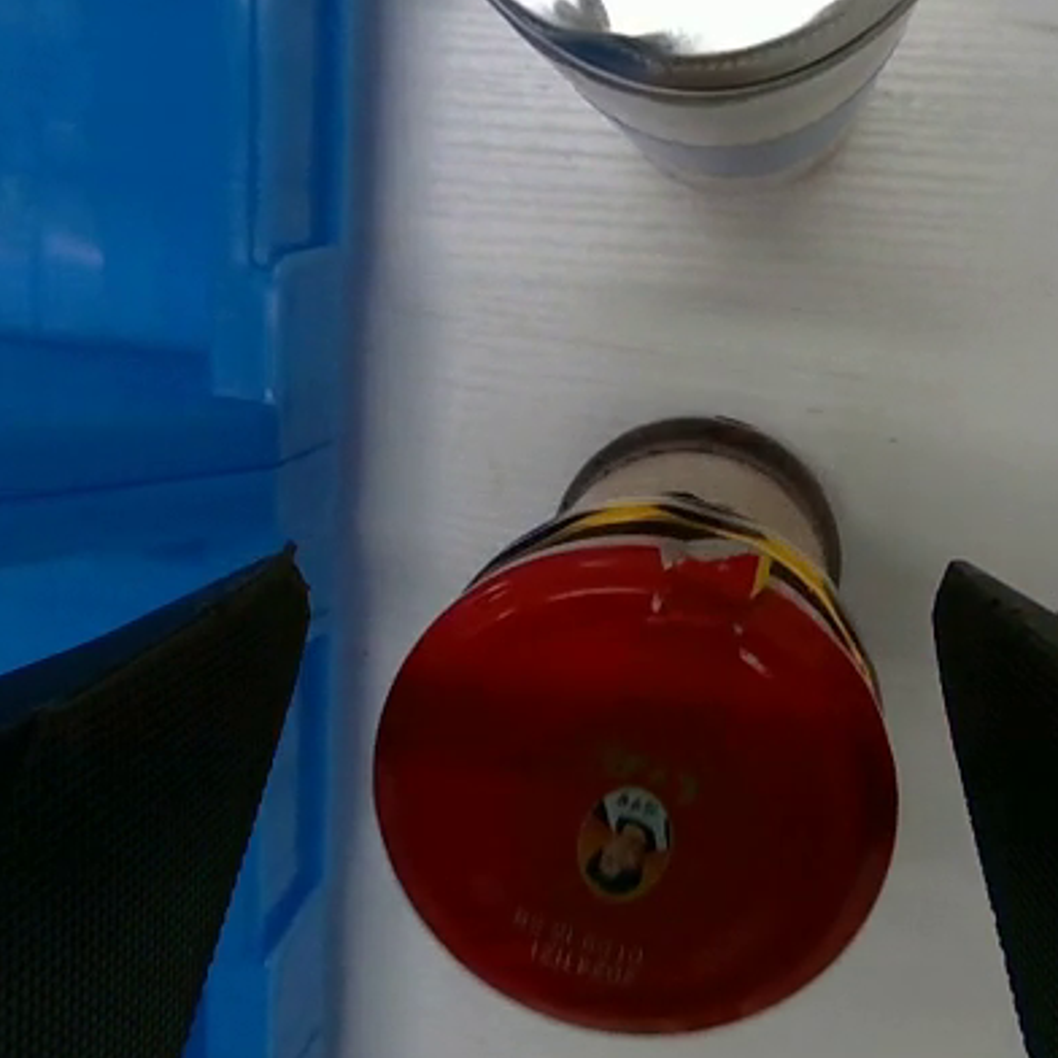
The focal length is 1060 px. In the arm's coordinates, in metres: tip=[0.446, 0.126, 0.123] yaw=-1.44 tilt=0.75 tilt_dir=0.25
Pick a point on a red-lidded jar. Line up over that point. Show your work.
Red-lidded jar: pixel (638, 813)
Where the gripper would land: (617, 581)
Gap right in the picture ≈ 0.006 m
Gap up in the picture ≈ -0.022 m
Picture right, in the arm's axes = (cos(yaw), sin(yaw)) = (cos(-1.44), sin(-1.44)) = (0.130, -0.991)
Picture up, in the arm's axes = (-sin(yaw), cos(yaw)) = (0.991, 0.130)
Move = gap right × picture right + gap up × picture up = 0.006 × (0.130, -0.991) + (-0.022) × (0.991, 0.130) = (-0.021, -0.009) m
Target = tip + move = (0.446, 0.126) + (-0.021, -0.009) = (0.425, 0.117) m
Length of the move = √((-0.021)² + (-0.009)²) = 0.023 m
Lined up to begin with (within 0.02 m)? 0.023 ≥ 0.02, so no
